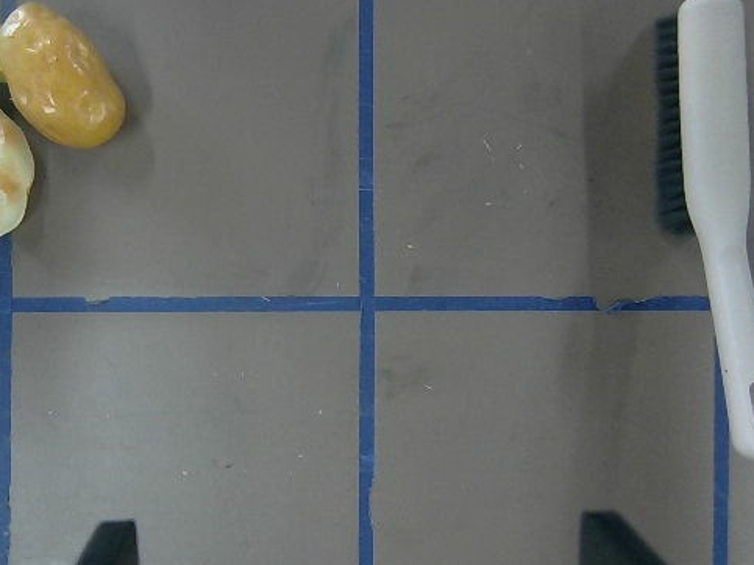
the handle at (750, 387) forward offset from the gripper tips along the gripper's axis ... 24.0 cm
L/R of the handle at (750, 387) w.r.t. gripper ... Right
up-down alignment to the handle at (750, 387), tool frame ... Down by 3.1 cm
